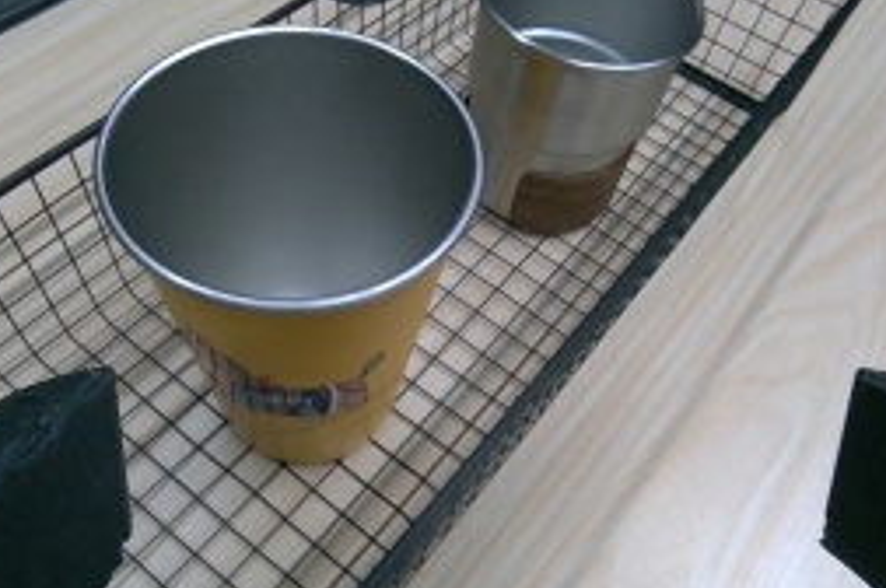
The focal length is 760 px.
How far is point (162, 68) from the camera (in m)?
0.178
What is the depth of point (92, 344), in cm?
26.8
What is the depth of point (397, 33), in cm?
37.1
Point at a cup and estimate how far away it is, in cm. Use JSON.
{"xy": [586, 1], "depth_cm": 29.0}
